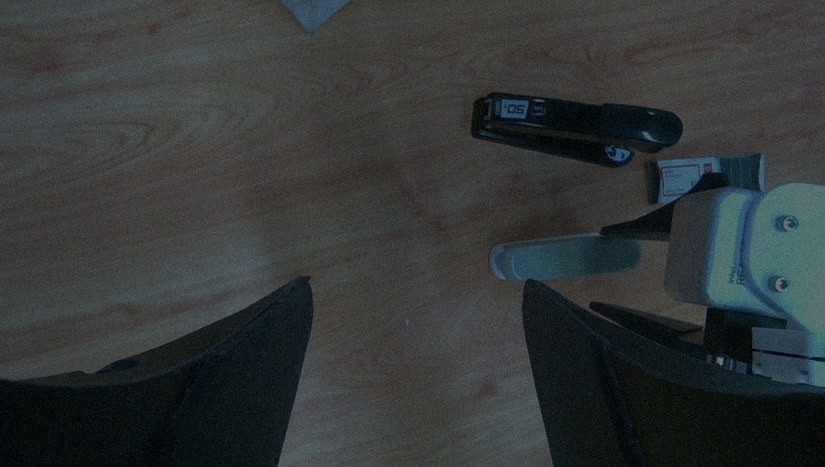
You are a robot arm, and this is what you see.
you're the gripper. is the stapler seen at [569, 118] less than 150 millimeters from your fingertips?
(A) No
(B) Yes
(A) No
